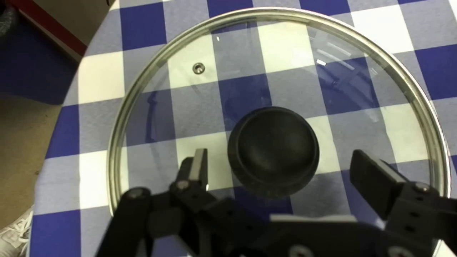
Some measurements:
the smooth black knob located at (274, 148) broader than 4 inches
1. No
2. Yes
1
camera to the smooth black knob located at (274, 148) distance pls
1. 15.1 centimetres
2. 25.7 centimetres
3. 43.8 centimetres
1
